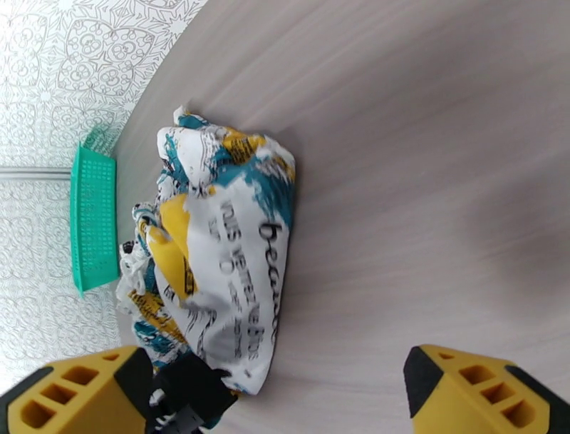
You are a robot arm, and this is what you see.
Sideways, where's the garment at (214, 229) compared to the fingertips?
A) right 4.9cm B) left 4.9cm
B
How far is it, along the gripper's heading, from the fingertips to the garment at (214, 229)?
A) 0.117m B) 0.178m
A
